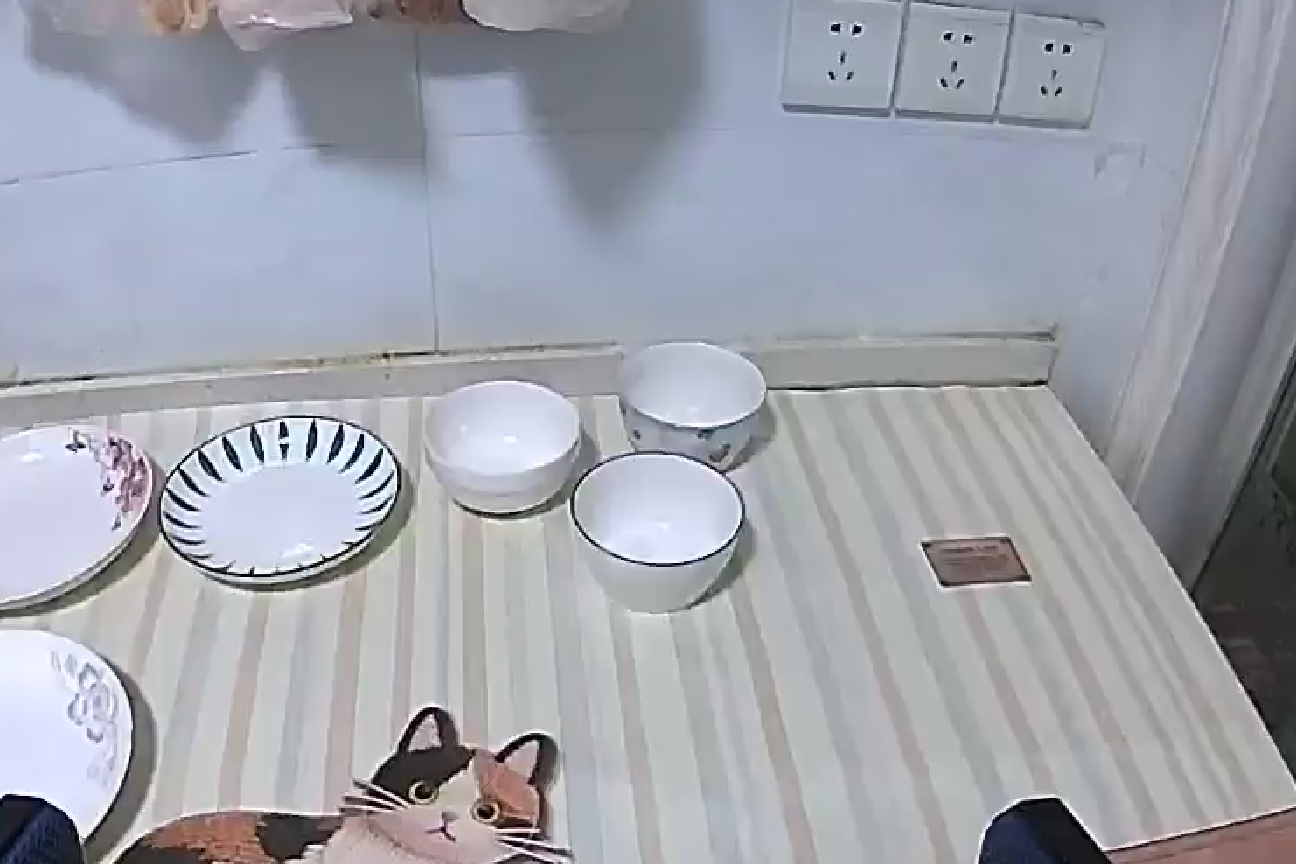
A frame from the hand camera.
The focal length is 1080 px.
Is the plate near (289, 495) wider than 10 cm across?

yep

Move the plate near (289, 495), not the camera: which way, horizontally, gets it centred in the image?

right

